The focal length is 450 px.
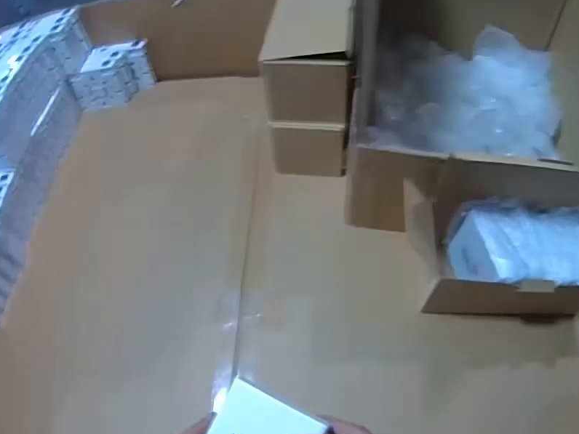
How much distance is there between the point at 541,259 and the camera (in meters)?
0.411

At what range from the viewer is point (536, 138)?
0.518 metres

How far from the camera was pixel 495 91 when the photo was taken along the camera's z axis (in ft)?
2.019

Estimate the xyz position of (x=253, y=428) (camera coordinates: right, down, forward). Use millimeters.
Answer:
(-30, 169, 330)

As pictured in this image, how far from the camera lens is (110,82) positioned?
2.236 ft

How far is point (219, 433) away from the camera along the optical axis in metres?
0.335

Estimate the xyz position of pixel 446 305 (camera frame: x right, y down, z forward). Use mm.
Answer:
(179, 98, 481)

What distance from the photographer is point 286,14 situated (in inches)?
18.85

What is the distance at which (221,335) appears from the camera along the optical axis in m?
0.508

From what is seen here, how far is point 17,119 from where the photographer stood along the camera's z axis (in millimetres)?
543

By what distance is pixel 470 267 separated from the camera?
0.471 metres

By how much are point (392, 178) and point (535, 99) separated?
323 mm

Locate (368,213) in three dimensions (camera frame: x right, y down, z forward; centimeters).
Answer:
(8.8, -0.4, 49.8)
